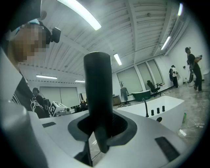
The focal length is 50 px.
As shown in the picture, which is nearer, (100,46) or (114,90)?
(100,46)

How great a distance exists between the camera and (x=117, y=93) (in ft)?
12.913

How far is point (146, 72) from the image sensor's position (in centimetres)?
297.6

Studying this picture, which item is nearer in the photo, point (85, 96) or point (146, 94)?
point (146, 94)

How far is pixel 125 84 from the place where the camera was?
12.217 feet

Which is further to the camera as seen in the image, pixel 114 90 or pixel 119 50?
pixel 114 90

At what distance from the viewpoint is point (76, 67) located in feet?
7.809

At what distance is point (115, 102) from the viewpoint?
3.511 meters

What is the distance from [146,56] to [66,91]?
710.2cm

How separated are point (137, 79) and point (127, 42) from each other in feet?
8.854

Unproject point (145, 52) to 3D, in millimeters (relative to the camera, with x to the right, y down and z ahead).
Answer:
(2674, -2061, 2293)

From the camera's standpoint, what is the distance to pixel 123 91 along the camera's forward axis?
335.0 centimetres

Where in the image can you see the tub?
(167, 110)

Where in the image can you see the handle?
(96, 85)

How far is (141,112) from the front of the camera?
102.6 centimetres

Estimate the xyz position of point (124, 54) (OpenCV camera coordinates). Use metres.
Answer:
(1.065, -1.655, 2.285)

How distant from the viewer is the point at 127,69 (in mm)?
3638

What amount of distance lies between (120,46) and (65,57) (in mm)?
2346

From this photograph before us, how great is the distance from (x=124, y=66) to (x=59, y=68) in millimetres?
4273
